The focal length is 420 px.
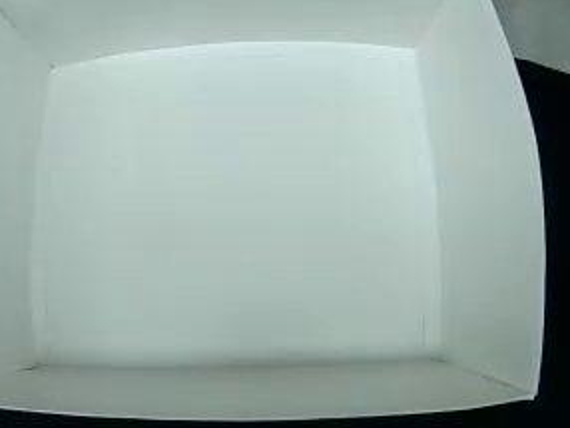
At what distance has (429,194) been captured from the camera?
36.3cm

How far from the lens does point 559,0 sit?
42.9 cm

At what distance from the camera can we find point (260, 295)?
1.114ft

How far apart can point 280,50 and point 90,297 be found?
0.283 metres

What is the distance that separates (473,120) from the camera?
0.956 ft

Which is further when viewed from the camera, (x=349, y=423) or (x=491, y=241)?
(x=349, y=423)

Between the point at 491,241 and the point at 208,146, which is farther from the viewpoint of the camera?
the point at 208,146

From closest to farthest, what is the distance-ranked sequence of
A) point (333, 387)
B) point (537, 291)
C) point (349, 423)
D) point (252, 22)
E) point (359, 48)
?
point (537, 291)
point (333, 387)
point (349, 423)
point (252, 22)
point (359, 48)

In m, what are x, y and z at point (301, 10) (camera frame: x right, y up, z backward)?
(0.016, 0.180, -0.340)

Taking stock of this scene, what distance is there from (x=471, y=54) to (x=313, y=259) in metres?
0.211

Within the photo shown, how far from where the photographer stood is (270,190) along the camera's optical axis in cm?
35.7

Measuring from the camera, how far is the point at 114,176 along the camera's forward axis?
35.3 cm

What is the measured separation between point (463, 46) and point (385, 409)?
268 millimetres

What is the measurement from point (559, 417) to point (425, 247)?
239 millimetres

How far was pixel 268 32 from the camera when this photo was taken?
0.371 meters

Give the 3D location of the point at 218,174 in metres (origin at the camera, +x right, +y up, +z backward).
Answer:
(-0.056, 0.035, -0.357)

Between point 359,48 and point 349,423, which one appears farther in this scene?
point 359,48

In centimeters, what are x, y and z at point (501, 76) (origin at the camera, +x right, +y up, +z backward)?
(14.4, 9.8, -24.8)

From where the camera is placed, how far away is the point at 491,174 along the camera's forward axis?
0.269 meters

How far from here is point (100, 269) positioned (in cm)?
33.7

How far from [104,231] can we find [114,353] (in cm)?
10.6

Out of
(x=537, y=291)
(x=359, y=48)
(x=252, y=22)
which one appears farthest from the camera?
(x=359, y=48)

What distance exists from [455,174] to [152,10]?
0.937 ft
